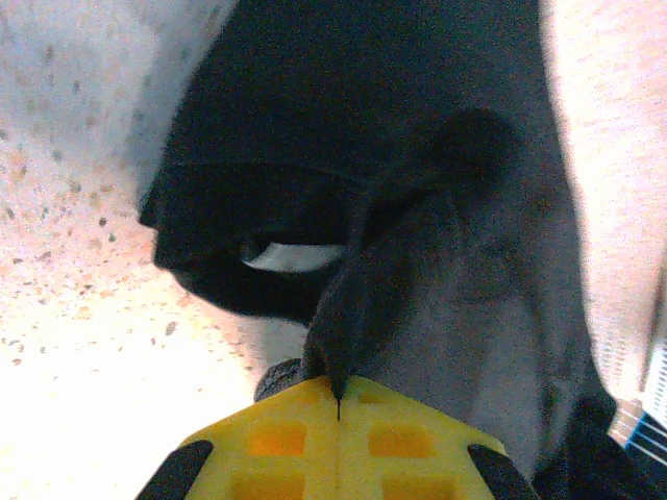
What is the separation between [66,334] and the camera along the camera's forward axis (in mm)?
117

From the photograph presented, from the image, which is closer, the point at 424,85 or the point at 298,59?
the point at 298,59

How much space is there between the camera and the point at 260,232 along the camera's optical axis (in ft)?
0.431

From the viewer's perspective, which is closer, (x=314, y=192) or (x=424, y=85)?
(x=314, y=192)

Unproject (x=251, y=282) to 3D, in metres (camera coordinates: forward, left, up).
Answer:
(0.142, 0.029, -0.012)

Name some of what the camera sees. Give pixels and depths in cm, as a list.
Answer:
- white strip (297,256): 14.6 cm

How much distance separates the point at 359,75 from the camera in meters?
0.142

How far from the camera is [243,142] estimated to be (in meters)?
0.123

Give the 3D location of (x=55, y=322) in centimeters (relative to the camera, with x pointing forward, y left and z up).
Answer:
(11.4, 7.9, -2.1)

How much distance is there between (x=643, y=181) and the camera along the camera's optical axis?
0.315 metres

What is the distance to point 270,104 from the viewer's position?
127mm

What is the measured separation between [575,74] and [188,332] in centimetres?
23.3

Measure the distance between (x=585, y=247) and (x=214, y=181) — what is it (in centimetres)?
28.0

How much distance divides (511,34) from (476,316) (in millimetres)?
139

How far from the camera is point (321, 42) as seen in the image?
131 mm

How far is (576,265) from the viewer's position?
0.890ft

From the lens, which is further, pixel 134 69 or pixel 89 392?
pixel 89 392
